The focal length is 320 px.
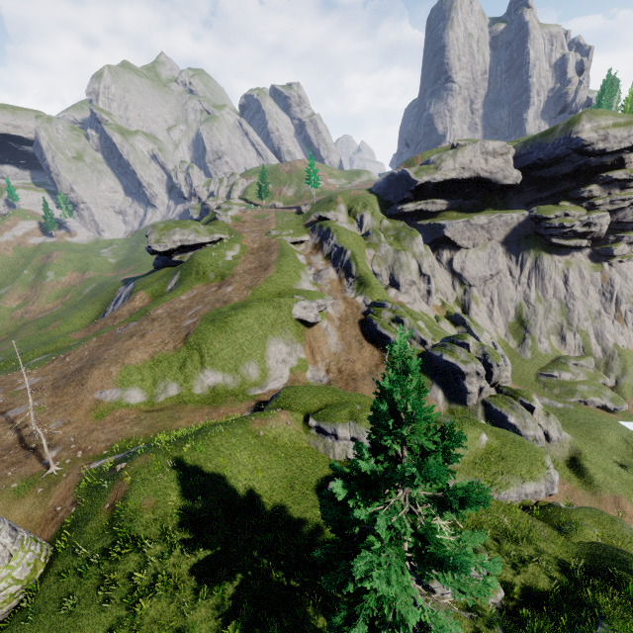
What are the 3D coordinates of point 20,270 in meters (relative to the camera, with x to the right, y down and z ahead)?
(-71.37, -11.08, 76.25)

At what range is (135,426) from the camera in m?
24.9

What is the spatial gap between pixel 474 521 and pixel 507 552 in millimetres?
1644

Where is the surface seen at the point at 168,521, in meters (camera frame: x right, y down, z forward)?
(-7.20, 9.99, 15.41)

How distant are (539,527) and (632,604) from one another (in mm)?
4059

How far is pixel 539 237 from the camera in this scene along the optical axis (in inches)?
2389

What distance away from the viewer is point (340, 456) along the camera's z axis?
70.7 ft

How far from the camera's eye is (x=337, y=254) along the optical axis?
50.3m

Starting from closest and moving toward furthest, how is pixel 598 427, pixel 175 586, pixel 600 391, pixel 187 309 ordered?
pixel 175 586 → pixel 187 309 → pixel 598 427 → pixel 600 391

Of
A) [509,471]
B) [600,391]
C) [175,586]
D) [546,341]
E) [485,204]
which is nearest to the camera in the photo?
[175,586]

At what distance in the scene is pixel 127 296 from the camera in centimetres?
5441

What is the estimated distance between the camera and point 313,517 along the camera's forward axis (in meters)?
16.8

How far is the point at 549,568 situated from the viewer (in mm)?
13078

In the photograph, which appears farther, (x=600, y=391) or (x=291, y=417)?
(x=600, y=391)

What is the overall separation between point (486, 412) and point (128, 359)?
1361 inches

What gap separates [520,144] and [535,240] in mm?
19566

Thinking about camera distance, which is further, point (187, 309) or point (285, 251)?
point (285, 251)

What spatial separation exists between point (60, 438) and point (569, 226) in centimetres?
7593

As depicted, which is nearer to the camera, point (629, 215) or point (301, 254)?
point (301, 254)

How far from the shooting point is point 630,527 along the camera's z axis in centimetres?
1723

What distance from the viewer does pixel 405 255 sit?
55.0m

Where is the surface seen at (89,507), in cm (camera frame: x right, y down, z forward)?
(-1223, 1031, 1705)

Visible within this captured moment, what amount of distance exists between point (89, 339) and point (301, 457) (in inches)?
1164
